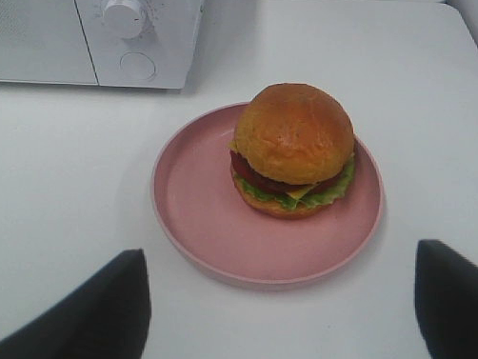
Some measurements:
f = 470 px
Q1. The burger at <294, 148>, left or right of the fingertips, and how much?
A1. Right: 0.019 metres

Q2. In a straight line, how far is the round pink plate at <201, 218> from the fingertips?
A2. About 0.307 metres

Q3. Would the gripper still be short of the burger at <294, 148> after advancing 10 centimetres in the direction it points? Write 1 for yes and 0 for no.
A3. 1

